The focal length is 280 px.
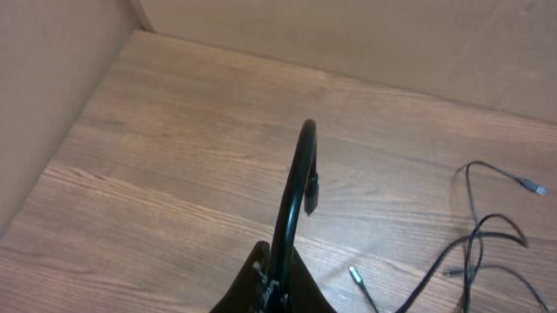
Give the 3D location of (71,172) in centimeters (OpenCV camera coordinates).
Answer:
(-42.0, 3.1, 56.7)

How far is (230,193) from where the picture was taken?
55.0 cm

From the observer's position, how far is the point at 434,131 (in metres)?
0.603

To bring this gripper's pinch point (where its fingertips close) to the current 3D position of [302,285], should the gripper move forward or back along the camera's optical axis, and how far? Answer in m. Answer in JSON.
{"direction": "back", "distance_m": 0.031}

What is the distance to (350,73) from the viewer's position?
25.60 inches

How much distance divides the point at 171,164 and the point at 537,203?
72.4 cm

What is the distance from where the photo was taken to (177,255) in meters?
0.506

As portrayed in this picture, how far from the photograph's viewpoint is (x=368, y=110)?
2.043 feet

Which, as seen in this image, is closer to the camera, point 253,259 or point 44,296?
point 253,259

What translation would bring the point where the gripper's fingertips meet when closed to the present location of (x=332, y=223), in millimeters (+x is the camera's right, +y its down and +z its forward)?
(101, 90, 433)

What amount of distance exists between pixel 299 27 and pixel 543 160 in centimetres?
57.1

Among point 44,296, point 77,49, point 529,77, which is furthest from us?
point 77,49

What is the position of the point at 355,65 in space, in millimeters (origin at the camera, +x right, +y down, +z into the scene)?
(169, -203, 627)

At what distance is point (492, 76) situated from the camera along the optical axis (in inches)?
21.66

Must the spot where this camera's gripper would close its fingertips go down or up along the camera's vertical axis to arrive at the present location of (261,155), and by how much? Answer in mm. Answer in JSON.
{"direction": "up", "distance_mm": 38}

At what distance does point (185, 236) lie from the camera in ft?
1.700

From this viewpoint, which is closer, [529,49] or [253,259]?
[253,259]

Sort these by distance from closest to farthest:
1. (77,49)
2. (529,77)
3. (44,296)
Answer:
(44,296) → (529,77) → (77,49)

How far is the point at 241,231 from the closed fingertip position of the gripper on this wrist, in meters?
0.444

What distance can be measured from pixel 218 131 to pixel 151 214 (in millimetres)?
210

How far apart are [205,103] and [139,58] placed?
21.9cm

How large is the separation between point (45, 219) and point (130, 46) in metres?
0.433

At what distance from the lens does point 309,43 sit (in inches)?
23.97

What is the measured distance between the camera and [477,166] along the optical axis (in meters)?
0.572

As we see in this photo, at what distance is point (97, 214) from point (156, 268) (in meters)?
0.159

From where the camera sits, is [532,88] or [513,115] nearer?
[532,88]

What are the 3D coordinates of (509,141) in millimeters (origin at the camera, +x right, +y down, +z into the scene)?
(488, -33, 593)
